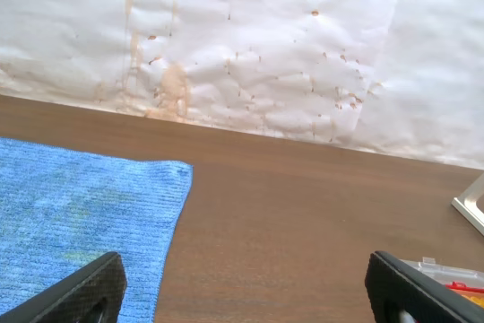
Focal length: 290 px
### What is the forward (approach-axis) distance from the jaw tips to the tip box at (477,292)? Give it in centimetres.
About 12.1 cm, forward only.

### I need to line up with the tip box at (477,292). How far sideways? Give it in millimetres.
Approximately 206 mm right.

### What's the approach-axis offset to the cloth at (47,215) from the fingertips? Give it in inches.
About 7.1 in along the axis.

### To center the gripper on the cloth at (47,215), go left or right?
Left, that's it.

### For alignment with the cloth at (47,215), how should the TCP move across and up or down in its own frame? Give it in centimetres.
It's 22.9 cm left and 12.6 cm down in the gripper's frame.

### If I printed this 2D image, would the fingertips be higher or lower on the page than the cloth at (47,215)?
In the 2D image, the fingertips appear lower than the cloth at (47,215).

